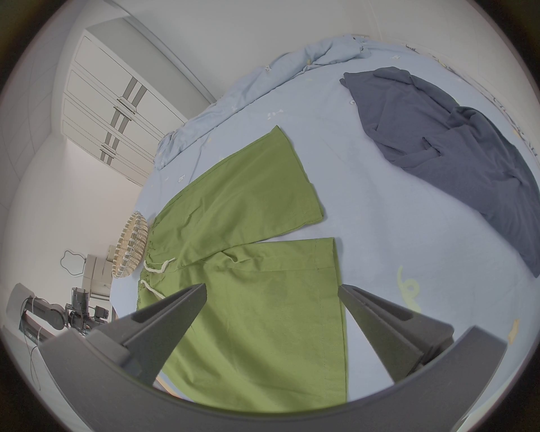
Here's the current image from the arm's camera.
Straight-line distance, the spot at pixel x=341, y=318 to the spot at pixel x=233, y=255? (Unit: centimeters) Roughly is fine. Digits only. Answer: 16
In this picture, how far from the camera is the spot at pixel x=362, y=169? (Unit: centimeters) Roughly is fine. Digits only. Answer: 18
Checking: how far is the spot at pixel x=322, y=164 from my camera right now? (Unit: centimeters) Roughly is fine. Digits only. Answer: 21
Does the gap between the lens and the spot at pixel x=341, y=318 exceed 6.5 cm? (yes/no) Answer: Yes
